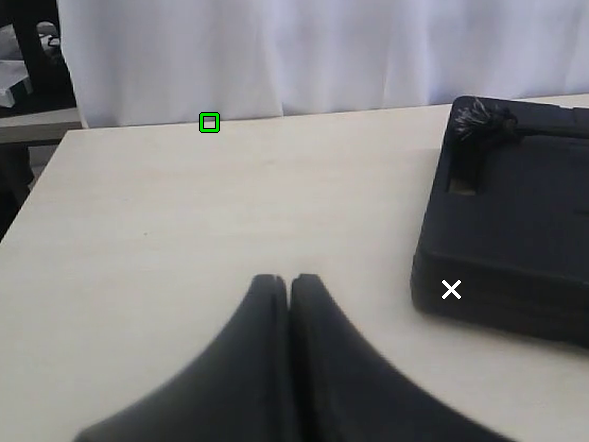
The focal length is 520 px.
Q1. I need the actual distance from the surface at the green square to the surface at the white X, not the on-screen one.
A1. around 411 mm

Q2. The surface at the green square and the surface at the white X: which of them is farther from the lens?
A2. the surface at the green square

